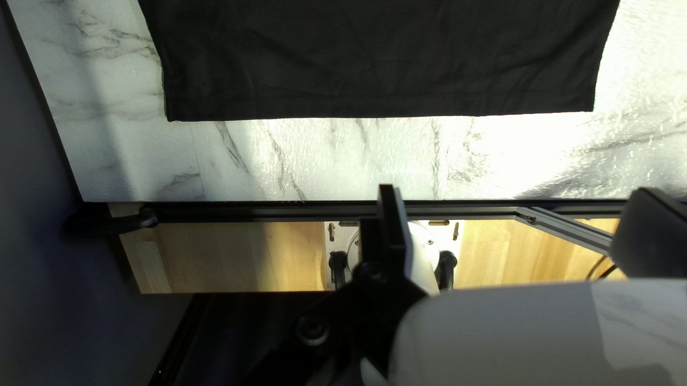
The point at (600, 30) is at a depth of 39.5 centimetres.
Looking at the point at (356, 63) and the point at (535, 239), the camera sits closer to the point at (356, 63).
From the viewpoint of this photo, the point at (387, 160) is 47.2 centimetres away.
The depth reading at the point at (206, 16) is 39.0 centimetres.
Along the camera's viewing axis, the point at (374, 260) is 11.0 centimetres out.
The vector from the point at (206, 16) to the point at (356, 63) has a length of 15.8 centimetres.
